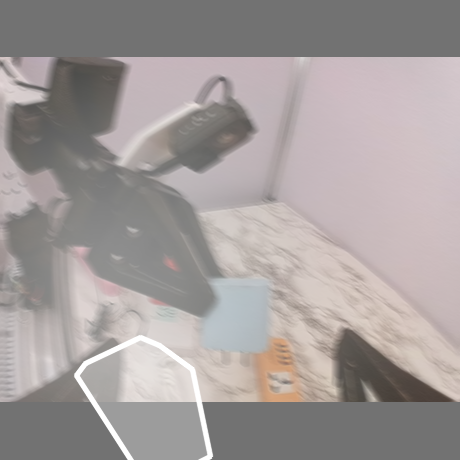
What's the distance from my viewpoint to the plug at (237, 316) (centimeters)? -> The depth is 13.5 cm.
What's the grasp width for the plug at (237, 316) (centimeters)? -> 3.7 cm, roughly.
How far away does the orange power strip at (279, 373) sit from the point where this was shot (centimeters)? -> 30.8 cm from the camera.
